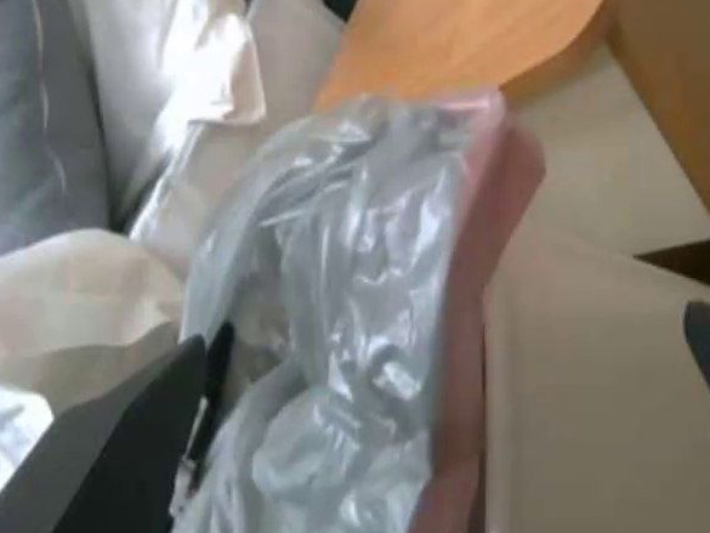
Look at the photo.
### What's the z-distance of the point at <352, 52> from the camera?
25.1 in or so.

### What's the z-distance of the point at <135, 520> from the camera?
3.9 in or so.

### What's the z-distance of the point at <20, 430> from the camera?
17.8 in or so.

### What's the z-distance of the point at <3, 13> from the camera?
25.9 in or so.

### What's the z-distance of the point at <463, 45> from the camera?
16.5 in or so.

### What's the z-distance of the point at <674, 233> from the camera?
15.6 in or so.

